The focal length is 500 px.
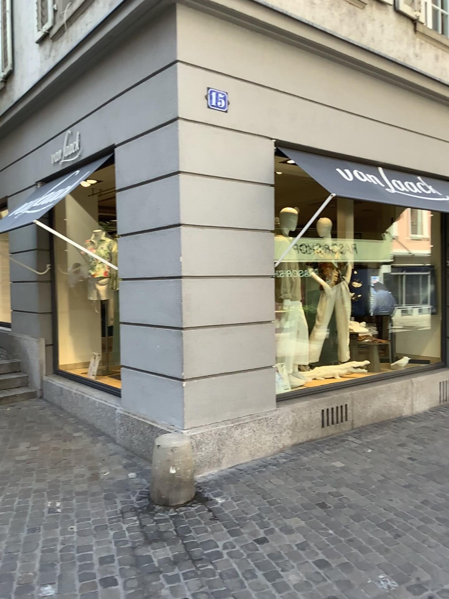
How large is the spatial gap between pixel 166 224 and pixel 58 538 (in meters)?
2.31

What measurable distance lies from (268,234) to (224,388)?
1403 mm

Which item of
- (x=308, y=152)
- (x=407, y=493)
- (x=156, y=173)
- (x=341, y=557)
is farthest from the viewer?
(x=308, y=152)

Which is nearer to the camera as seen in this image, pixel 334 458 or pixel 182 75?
pixel 182 75

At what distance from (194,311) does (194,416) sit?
33.2 inches

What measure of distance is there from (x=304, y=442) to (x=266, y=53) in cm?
353

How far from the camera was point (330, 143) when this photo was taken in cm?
471

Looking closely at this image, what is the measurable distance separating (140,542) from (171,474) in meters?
0.56

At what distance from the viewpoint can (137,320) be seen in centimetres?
438

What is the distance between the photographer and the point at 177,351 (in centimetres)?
394

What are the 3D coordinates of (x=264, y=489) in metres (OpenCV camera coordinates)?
(0.29, 1.42, 3.70)

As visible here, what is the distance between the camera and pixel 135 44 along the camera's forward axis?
168 inches

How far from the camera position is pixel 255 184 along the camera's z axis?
432cm

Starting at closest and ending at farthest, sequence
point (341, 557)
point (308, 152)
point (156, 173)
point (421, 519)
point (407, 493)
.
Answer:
point (341, 557), point (421, 519), point (407, 493), point (156, 173), point (308, 152)

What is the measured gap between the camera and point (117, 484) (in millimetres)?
3789

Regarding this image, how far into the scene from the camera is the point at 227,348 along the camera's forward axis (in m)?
4.16

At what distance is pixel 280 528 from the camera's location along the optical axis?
315cm

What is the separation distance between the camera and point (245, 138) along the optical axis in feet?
14.0

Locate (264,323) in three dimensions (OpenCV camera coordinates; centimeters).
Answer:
(34, 22, 441)

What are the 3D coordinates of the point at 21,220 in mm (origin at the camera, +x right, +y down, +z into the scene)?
(-1894, -721, 4621)

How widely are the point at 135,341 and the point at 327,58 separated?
127 inches

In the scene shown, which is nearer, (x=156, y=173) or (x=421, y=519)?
(x=421, y=519)

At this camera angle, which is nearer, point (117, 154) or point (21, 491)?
point (21, 491)
